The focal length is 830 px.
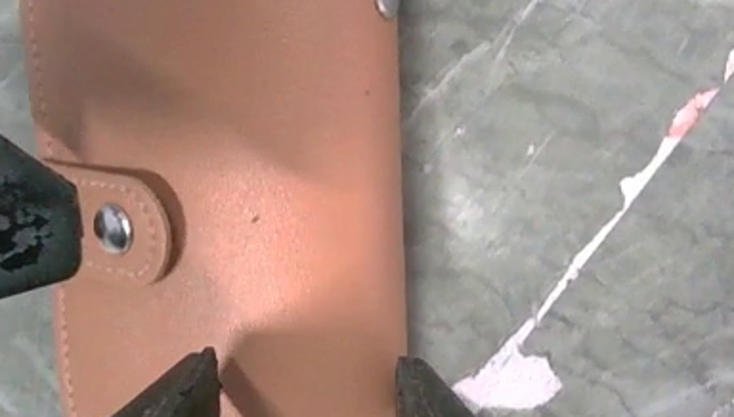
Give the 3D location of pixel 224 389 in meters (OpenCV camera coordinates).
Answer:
(-0.027, 0.034, 0.155)

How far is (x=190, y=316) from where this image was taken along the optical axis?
0.15 m

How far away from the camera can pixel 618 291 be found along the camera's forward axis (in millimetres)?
150

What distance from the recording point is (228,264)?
15.0 cm

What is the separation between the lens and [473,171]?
6.22 inches

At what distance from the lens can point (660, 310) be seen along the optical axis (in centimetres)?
14.8

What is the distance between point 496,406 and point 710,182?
0.186 feet

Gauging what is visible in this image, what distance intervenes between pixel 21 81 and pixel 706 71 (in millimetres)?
148

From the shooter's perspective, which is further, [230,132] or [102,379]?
[102,379]

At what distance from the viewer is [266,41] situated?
14.3 cm

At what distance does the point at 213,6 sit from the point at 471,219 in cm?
6.1

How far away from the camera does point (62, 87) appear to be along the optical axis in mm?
161

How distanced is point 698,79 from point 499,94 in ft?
0.11

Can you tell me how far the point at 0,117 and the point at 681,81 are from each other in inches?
5.97

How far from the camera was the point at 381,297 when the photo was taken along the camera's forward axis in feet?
0.49

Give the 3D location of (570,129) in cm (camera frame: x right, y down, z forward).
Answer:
(3.6, -1.4, 15.1)

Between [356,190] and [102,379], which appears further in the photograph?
[102,379]

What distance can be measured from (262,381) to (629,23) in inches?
3.55

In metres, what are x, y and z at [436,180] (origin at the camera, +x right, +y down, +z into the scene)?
(0.013, -0.005, 0.161)

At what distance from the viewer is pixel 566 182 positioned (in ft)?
0.50
